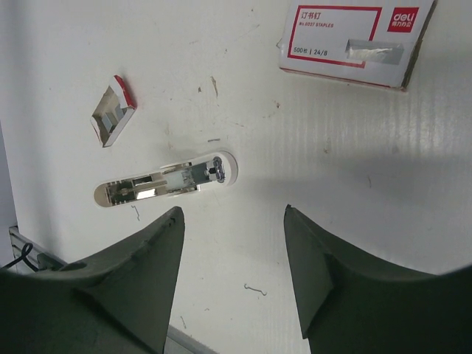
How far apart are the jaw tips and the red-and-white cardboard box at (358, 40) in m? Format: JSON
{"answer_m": 0.104}

